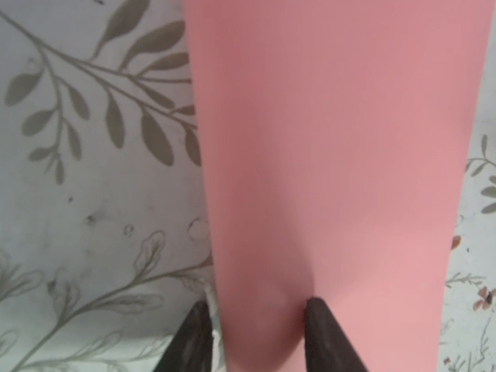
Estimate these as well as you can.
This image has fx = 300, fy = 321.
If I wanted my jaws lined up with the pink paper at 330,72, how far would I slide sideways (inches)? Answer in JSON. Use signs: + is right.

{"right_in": 0.8}

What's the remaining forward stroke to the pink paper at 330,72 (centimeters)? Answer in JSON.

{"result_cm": 2.1}

